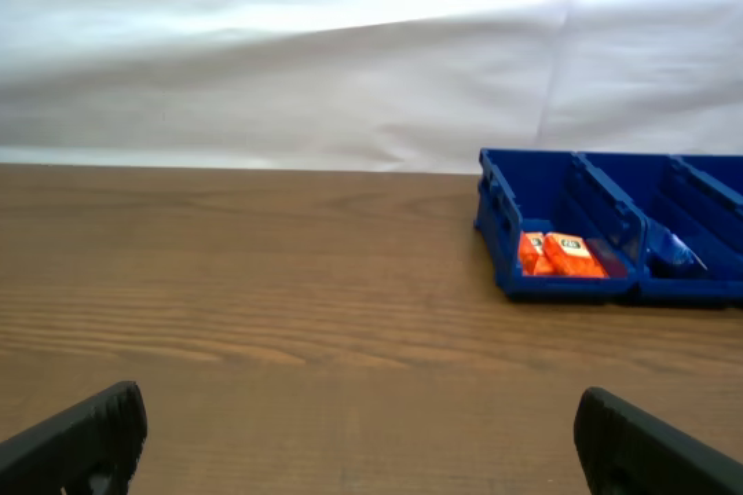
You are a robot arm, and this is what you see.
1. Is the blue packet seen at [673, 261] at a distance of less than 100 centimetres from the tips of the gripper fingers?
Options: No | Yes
Yes
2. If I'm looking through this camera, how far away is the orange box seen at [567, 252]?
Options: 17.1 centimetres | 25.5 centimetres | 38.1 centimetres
38.1 centimetres
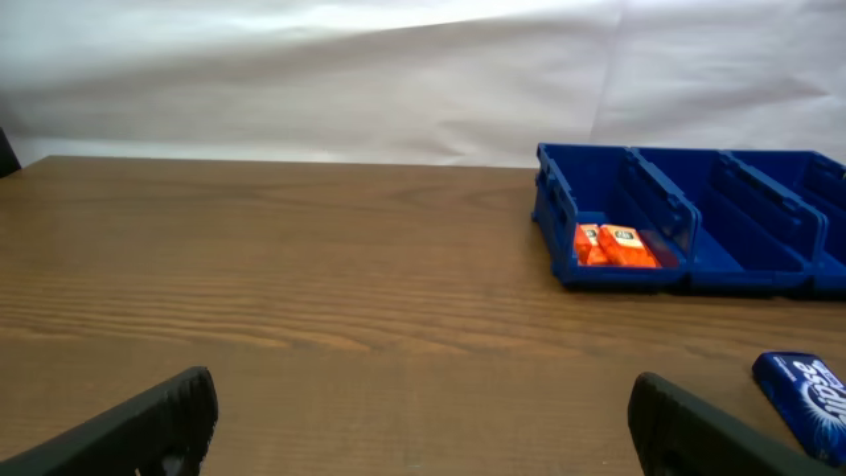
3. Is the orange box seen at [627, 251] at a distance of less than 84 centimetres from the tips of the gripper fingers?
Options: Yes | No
Yes
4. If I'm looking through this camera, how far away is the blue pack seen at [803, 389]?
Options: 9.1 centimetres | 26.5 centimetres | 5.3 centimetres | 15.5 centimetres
26.5 centimetres
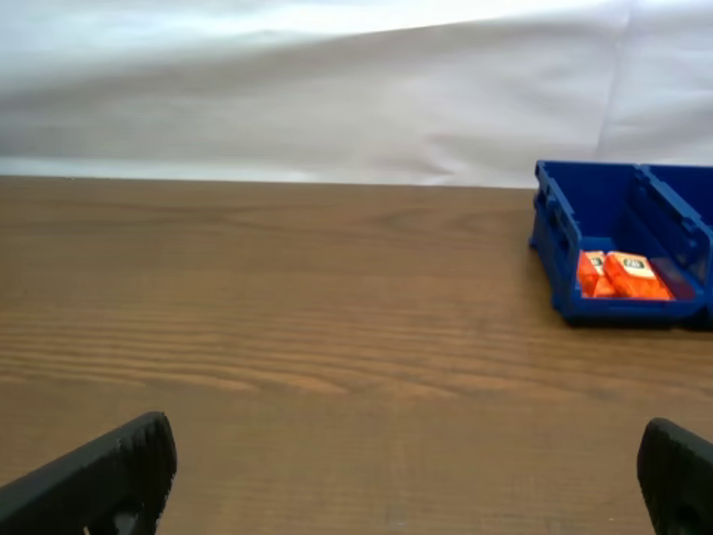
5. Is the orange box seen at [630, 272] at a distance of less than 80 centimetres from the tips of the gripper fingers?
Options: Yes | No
Yes
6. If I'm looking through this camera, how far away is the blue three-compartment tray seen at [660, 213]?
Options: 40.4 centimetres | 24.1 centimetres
40.4 centimetres
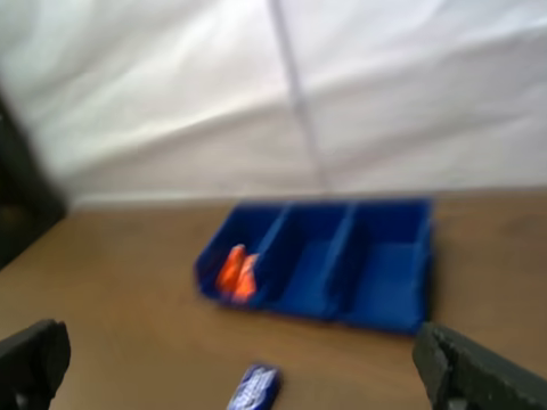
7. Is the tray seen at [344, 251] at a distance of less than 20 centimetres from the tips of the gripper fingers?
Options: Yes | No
No
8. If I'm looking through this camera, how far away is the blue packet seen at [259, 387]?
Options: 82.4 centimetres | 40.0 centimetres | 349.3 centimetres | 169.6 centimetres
40.0 centimetres
